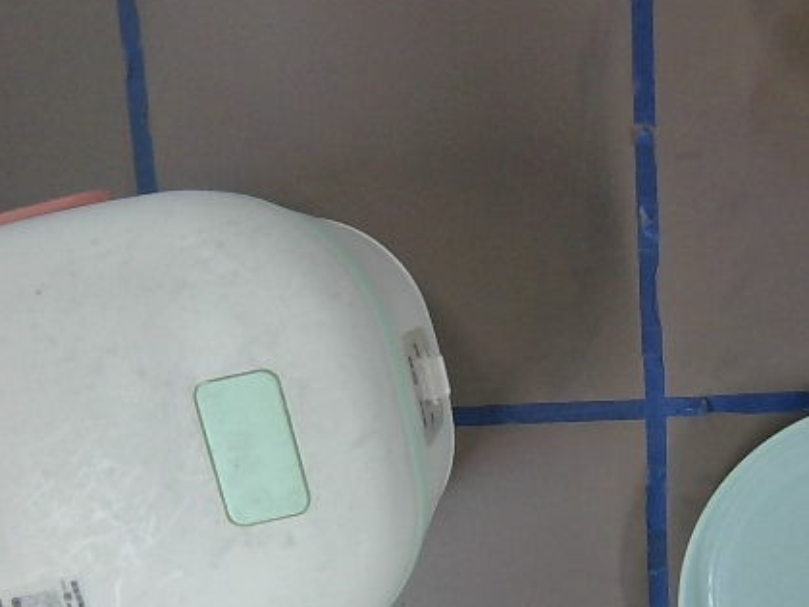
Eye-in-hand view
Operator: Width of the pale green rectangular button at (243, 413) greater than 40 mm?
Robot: No.
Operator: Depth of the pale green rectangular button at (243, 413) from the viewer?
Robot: Roughly 26.3 cm from the viewpoint.
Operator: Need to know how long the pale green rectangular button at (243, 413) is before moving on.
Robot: It comes to about 4.4 cm.
